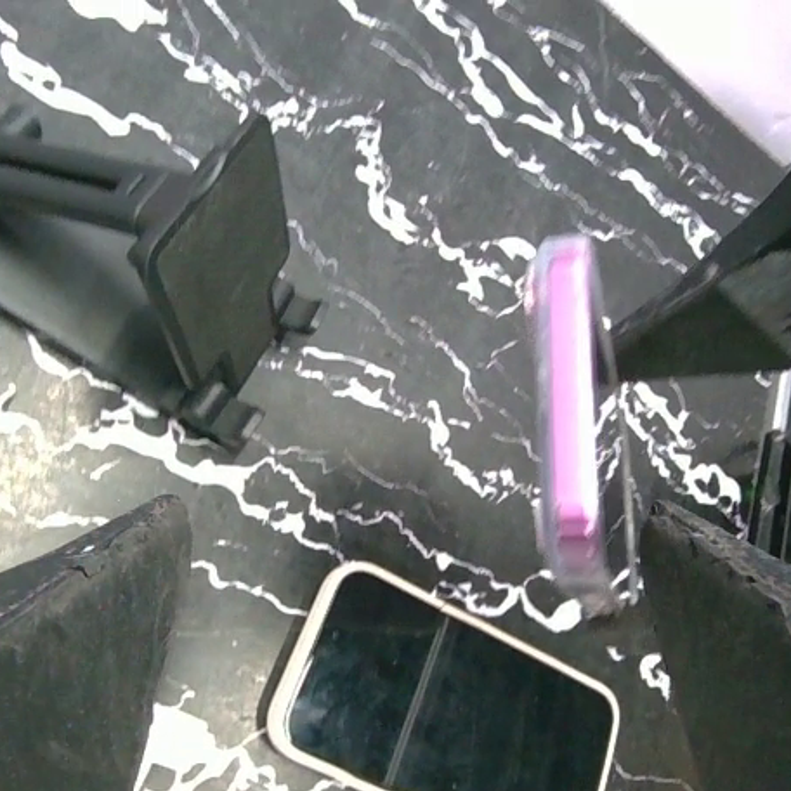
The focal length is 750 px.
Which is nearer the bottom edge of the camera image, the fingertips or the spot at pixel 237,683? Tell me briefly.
The spot at pixel 237,683 is closer to the bottom edge than the fingertips.
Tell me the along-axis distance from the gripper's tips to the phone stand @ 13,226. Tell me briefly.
14.0 cm.
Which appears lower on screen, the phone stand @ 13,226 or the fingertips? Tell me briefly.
In the camera image, the fingertips appear lower than the phone stand @ 13,226.
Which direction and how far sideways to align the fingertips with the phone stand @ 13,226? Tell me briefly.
Approximately 14.4 cm to the left.
